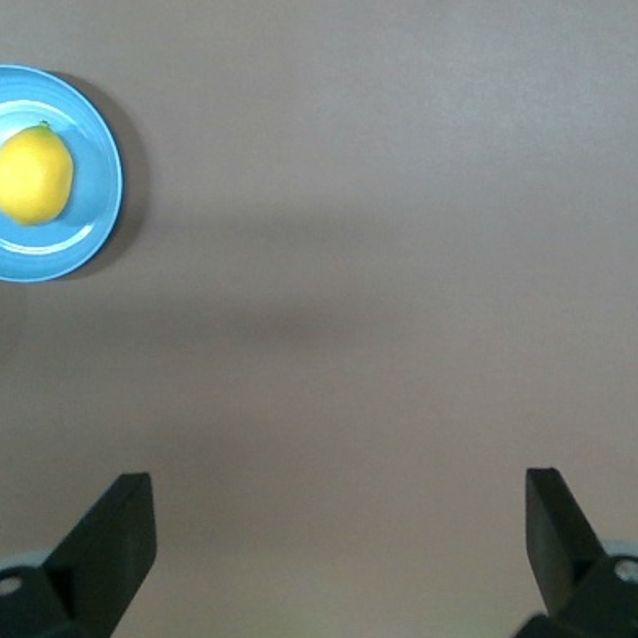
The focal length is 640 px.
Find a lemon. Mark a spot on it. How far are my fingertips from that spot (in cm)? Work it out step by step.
Where the fingertips would meet: at (341, 478), depth ≈ 16.4 cm
Lemon: at (31, 172), depth ≈ 53.7 cm
Forward = object depth - fingertip depth = 53.7 - 16.4 = 37.3 cm
Right of the fingertips ≈ -28.9 cm
Down from the fingertips ≈ -12.4 cm
Total distance = √(forward² + right² + down²) = √(37.3² + (-28.9)² + (-12.4)²) = 48.8 cm
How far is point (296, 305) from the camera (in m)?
0.615
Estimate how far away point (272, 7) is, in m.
0.567
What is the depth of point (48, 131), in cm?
56.1
